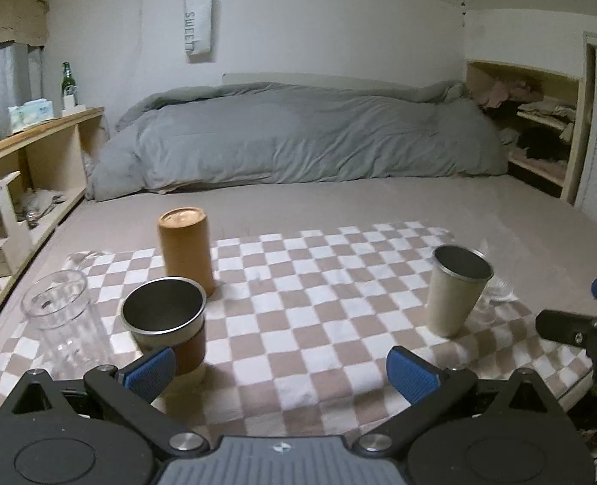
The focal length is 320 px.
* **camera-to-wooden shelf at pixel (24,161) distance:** 86 centimeters
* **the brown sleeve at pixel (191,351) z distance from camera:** 27 centimeters
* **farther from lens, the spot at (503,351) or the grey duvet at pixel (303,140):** The grey duvet at pixel (303,140)
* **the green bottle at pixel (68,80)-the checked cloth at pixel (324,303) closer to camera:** The checked cloth
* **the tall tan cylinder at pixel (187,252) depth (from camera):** 40 centimeters
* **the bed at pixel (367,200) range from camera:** 103 centimeters
